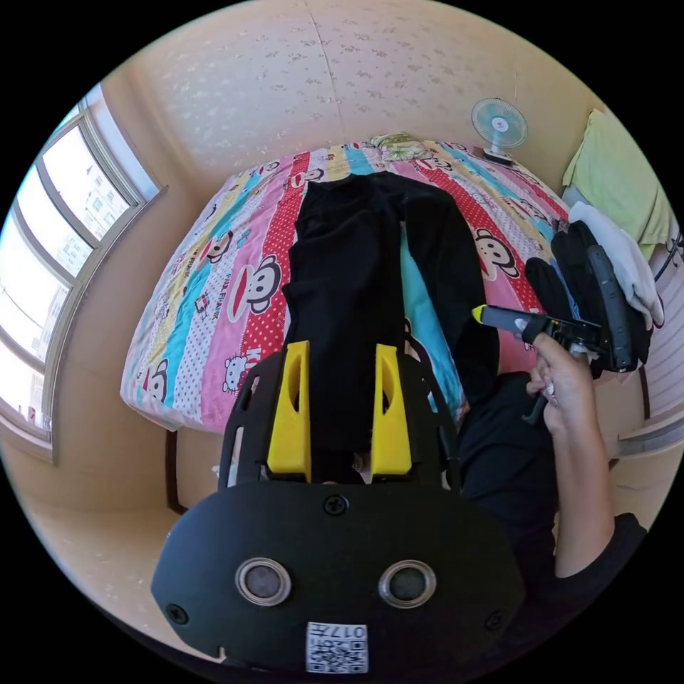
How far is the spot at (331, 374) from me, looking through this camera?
393mm
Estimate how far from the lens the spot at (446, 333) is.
403mm
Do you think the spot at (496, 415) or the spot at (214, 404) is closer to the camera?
the spot at (496, 415)
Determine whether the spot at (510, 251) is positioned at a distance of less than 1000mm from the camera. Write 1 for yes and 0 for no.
1
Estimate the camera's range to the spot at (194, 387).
454mm
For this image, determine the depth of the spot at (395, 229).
539mm
